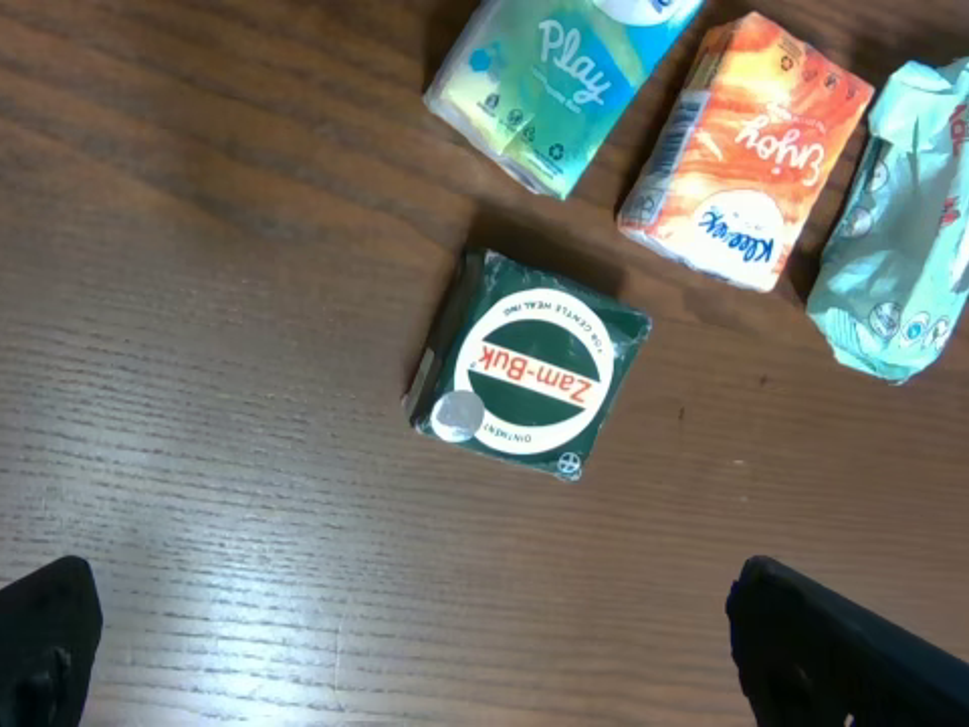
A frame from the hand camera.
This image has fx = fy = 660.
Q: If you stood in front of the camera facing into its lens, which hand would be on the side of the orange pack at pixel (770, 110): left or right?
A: left
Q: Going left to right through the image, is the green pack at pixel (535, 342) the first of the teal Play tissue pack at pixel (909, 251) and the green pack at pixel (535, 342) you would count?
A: yes
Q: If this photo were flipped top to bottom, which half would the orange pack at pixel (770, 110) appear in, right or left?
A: right
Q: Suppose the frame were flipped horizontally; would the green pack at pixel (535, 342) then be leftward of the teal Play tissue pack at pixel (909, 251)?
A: no
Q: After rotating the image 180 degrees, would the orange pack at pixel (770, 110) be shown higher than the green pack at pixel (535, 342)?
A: no
